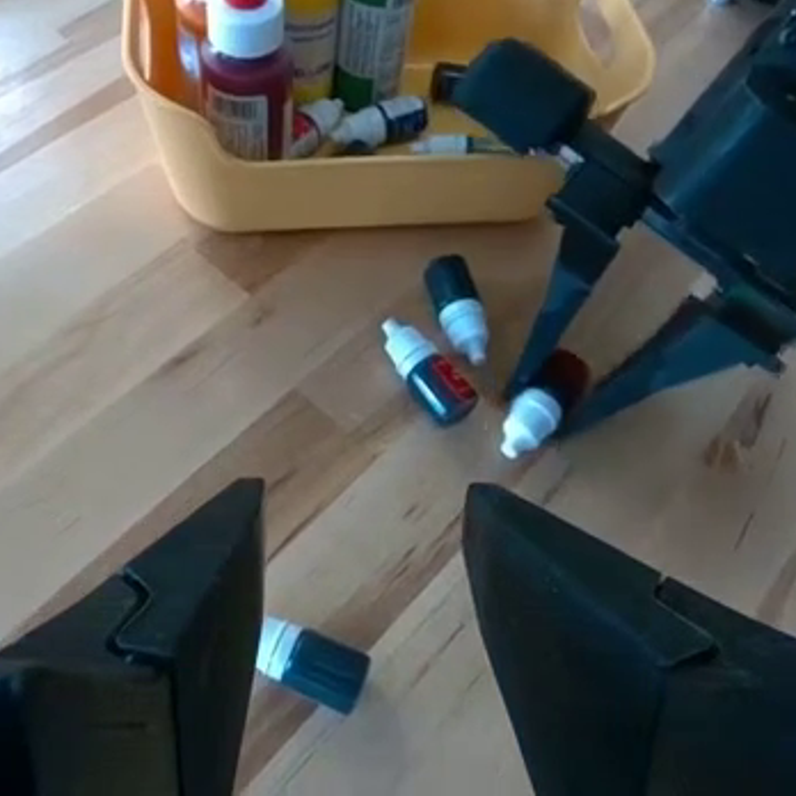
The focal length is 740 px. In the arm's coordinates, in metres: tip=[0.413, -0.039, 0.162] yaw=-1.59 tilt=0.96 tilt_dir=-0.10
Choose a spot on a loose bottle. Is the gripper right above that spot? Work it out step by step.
Loose bottle: pixel (314, 662)
Spot straight below the gripper: (285, 720)
Gap right in the image ≈ 0.008 m
Gap up in the image ≈ 0.014 m
Image right, in the arm's axes = (cos(yaw), sin(yaw)) = (cos(-1.59), sin(-1.59)) = (-0.019, -1.000)
Image up, in the arm's axes = (-sin(yaw), cos(yaw)) = (1.000, -0.019)
Move = gap right × image right + gap up × image up = 0.008 × (-0.019, -1.000) + 0.014 × (1.000, -0.019) = (0.014, -0.008) m
Target = tip + move = (0.413, -0.039) + (0.014, -0.008) = (0.427, -0.047) m
Distance to move = √(0.014² + (-0.008)²) = 0.016 m
Lined up (within 0.02 m)? 0.016 < 0.02, so yes
